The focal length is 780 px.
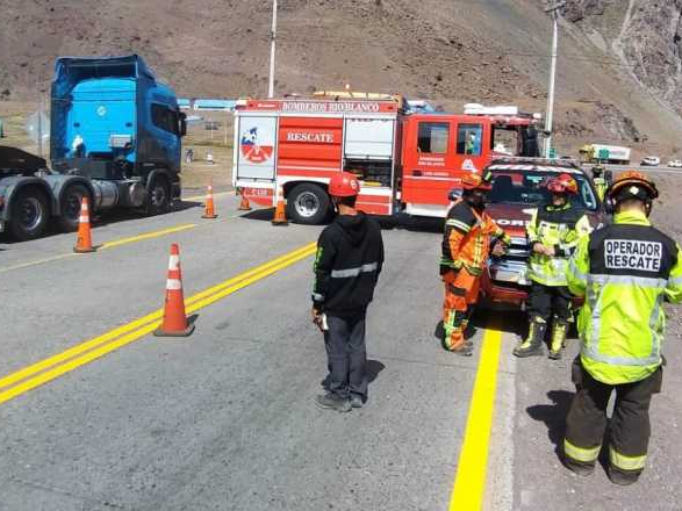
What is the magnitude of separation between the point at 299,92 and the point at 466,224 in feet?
225

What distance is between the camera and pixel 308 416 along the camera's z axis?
17.6ft

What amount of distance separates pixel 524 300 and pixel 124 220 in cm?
1147

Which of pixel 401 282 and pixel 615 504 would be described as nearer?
pixel 615 504

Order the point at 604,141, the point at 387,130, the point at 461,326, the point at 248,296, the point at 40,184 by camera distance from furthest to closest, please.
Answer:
the point at 604,141 → the point at 387,130 → the point at 40,184 → the point at 248,296 → the point at 461,326

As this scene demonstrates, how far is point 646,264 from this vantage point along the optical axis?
14.2ft

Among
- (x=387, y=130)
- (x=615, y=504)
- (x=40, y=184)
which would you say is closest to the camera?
(x=615, y=504)

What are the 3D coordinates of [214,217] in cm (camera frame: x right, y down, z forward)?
(-284, -85, 1748)

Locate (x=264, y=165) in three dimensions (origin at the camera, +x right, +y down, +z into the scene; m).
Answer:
(-1.68, -1.97, 17.08)

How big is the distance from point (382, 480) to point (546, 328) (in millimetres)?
3729

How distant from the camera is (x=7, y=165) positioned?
44.3ft

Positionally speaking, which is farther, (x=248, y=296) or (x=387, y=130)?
(x=387, y=130)

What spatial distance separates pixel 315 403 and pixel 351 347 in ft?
1.61

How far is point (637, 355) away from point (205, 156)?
129 ft

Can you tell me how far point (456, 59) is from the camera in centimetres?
7973

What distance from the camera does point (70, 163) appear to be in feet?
53.5

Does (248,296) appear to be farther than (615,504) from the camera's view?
Yes

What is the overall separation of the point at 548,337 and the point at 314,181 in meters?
9.81

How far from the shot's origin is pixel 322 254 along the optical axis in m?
5.27

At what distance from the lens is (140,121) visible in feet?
54.2

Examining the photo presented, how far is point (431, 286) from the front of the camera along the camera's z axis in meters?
10.5

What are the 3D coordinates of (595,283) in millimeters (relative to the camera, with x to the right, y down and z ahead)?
(1422, 159, 4464)

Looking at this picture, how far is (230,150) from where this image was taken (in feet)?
152
